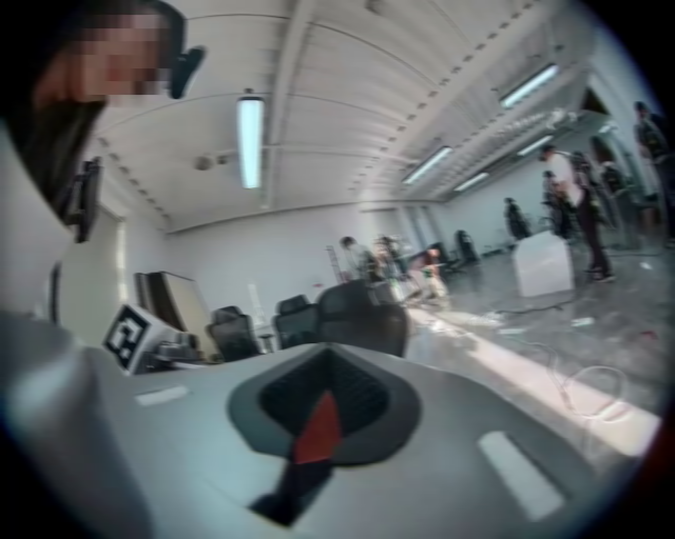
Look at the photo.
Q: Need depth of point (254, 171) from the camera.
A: 1.63m
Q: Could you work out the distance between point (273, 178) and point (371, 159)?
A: 1.82m
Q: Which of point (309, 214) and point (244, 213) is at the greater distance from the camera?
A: point (309, 214)
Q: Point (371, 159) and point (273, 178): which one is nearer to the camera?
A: point (273, 178)
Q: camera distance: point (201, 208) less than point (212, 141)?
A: no
